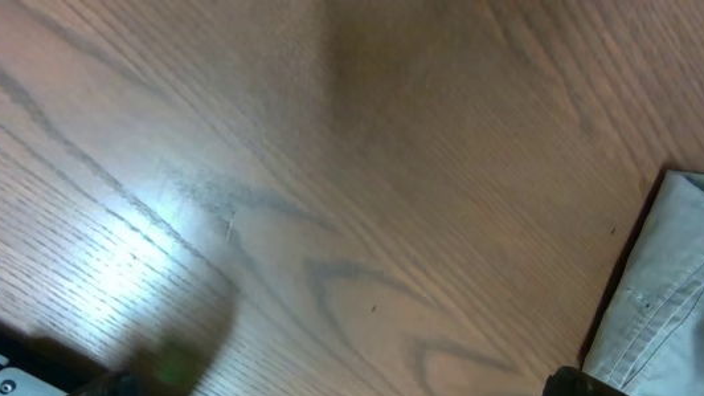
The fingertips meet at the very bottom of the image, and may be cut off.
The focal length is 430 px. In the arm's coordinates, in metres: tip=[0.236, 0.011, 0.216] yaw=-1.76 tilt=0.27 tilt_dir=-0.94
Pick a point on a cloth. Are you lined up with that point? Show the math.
Cloth: at (678, 346)
Spot straight below the gripper: (284, 204)
Error right in the image ≈ 0.320 m
Error up in the image ≈ -0.116 m
Image right, in the arm's axes = (cos(yaw), sin(yaw)) = (cos(-1.76), sin(-1.76)) = (-0.188, -0.982)
Image up, in the arm's axes = (-sin(yaw), cos(yaw)) = (0.982, -0.188)
Move = error right × image right + error up × image up = 0.320 × (-0.188, -0.982) + (-0.116) × (0.982, -0.188) = (-0.174, -0.292) m
New position = tip + move = (0.236, 0.011) + (-0.174, -0.292) = (0.062, -0.281) m
Length of the move = √((-0.174)² + (-0.292)²) = 0.340 m
Lined up (within 0.02 m)? 0.340 ≥ 0.02, so no
